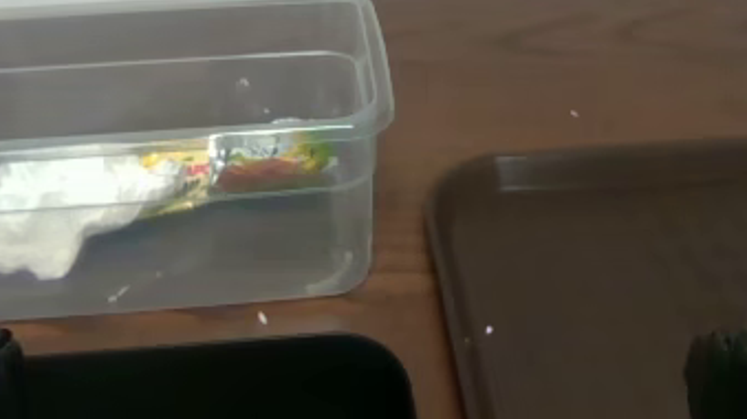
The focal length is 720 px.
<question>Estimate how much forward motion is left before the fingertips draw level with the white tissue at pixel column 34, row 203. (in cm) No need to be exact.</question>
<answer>The white tissue at pixel column 34, row 203 is 16 centimeters ahead.</answer>
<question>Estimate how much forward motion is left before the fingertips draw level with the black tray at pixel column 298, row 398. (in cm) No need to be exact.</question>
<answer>The black tray at pixel column 298, row 398 is 12 centimeters ahead.</answer>
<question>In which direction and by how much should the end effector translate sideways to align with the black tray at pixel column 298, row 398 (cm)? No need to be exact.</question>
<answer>Roughly 2 centimeters to the left.</answer>
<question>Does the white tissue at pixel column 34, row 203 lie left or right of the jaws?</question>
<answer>Left for the white tissue at pixel column 34, row 203.</answer>
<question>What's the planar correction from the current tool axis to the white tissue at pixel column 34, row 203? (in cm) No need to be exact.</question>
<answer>Move 12 centimeters to the left and 8 centimeters down.</answer>
